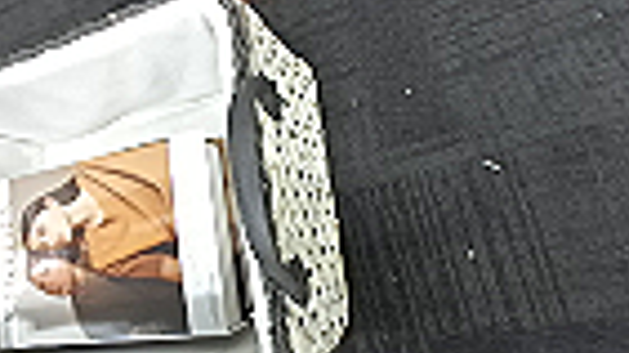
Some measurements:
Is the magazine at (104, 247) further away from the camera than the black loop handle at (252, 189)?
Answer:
Yes
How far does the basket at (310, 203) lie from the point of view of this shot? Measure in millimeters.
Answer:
324 millimeters
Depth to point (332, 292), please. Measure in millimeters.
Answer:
335 millimeters
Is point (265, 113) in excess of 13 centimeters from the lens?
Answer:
Yes
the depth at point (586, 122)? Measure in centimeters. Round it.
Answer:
34 centimeters
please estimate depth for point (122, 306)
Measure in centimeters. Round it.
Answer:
33 centimeters
